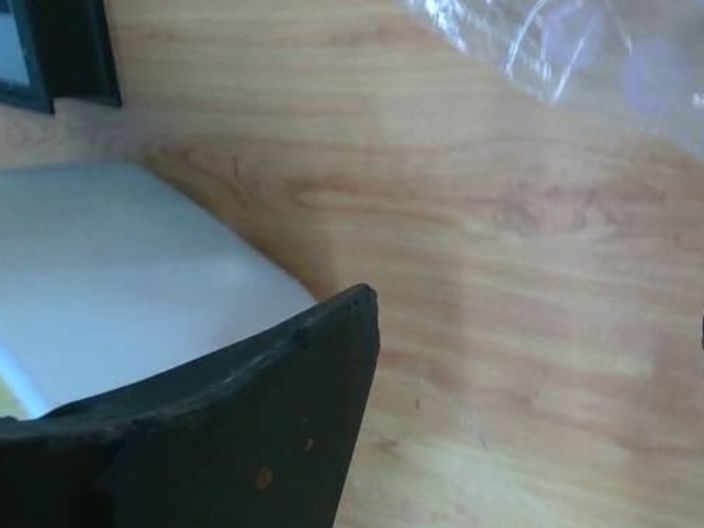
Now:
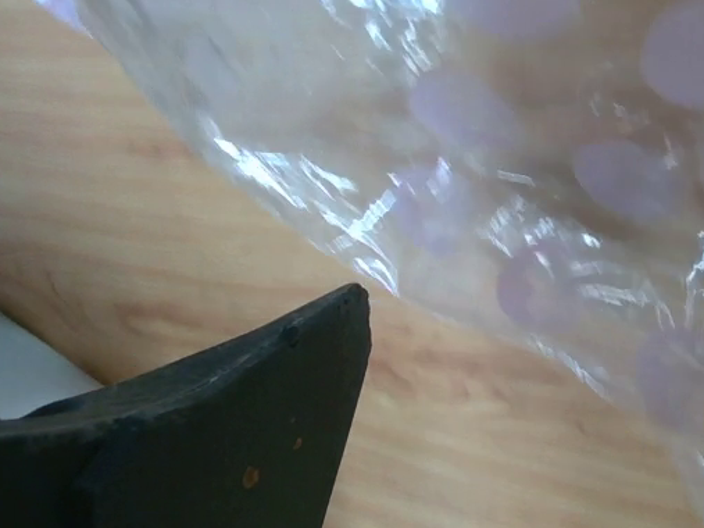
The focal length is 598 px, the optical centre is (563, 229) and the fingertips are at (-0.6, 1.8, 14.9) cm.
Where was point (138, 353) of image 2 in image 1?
[300, 224]
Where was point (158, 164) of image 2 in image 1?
[352, 52]
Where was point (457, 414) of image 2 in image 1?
[573, 241]
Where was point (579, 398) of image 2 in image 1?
[677, 211]
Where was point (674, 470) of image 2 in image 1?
out of view
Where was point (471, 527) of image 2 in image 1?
[573, 352]
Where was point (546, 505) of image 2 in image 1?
[640, 318]
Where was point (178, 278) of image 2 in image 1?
[350, 149]
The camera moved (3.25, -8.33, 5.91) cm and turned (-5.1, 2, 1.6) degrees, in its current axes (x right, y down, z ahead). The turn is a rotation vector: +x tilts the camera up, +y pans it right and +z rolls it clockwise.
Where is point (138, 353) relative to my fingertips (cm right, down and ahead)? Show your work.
Match in image 1: (300, 224)
Lens distortion: small
Without the rotation = (300, 224) rotated by (5.1, -2, -1.6) degrees = (273, 178)
Parallax in y = 178 − 353 = -175 px
Pixels from centre = 178 − 229 = -51 px
Depth = (focal length × move down − pixels from centre × move ahead) / parallax = (598 × (-8.33) − (-51) × 5.91) / (-175) = (-4981.34 − (-301.41)) / (-175) = -4679.93 / (-175) = 26.7 cm
Right of the camera ≈ -19.3 cm
Down from the camera ≈ 5.6 cm
From the fingertips = (right, down, depth) − fingertips = (-19.3, 5.6, 26.7) − (-0.6, 1.8, 14.9) = (-18.7, 3.8, 11.8) cm
Would the fingertips close on that exact spot? no
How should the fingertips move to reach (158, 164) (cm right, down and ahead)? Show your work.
Match in image 1: (352, 52)
Lens distortion: small
Without the rotation = (352, 52) rotated by (5.1, -2, -1.6) degrees = (315, -4)
Parallax in y = -4 − 164 = -168 px
Pixels from centre = -4 − 229 = -233 px
Depth = (focal length × move down − pixels from centre × move ahead) / parallax = (598 × (-8.33) − (-233) × 5.91) / (-168) = (-4981.34 − (-1377.03)) / (-168) = -3604.31 / (-168) = 21.5 cm
Right of the camera ≈ -14.8 cm
Down from the camera ≈ -2.4 cm
From the fingertips = (right, down, depth) − fingertips = (-14.8, -2.4, 21.5) − (-0.6, 1.8, 14.9) = (-14.2, -4.2, 6.6) cm
Would the fingertips close on that exact spot? no
